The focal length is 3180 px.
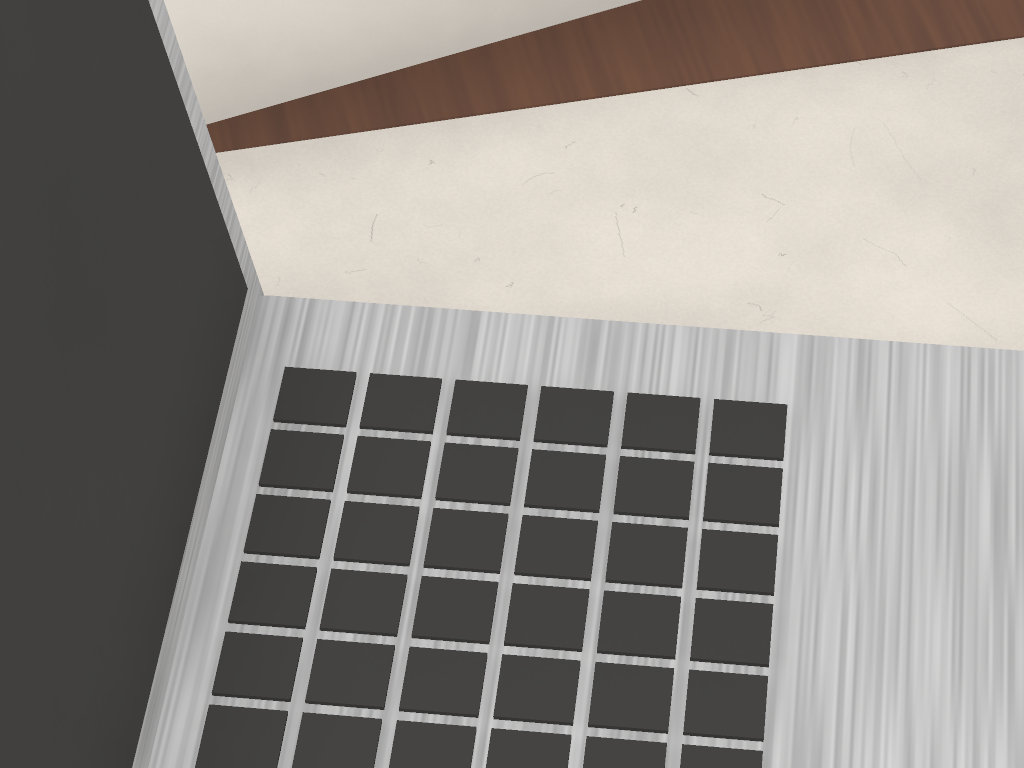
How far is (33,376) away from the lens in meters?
0.576

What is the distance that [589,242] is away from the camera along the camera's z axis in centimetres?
74.8

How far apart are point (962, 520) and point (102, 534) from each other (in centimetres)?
18.5

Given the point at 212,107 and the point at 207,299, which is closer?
the point at 207,299

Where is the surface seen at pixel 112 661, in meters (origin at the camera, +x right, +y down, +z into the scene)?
(-0.077, 0.053, 0.609)

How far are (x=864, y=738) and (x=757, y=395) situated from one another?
0.314 ft

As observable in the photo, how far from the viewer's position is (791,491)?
677mm

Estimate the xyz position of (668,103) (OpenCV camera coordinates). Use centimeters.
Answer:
(3.9, -6.9, 78.3)

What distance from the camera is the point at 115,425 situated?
61.8 centimetres

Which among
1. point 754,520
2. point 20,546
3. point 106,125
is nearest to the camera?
point 20,546

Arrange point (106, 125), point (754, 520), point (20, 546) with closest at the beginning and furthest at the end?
point (20, 546) < point (106, 125) < point (754, 520)

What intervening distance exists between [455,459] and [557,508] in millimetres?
26

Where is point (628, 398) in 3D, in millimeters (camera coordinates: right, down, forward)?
(25, 3, 695)

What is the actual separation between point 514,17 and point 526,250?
0.078 m

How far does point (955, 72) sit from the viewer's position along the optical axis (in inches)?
31.10

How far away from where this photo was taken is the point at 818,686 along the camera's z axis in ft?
2.101

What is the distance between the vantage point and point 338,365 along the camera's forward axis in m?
0.704

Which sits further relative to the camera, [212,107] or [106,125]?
[212,107]

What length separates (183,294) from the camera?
0.664m

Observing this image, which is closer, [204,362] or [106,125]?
[106,125]

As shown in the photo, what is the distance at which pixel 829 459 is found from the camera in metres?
0.683

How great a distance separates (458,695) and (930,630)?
98mm

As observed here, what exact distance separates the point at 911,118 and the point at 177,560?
23.3 cm
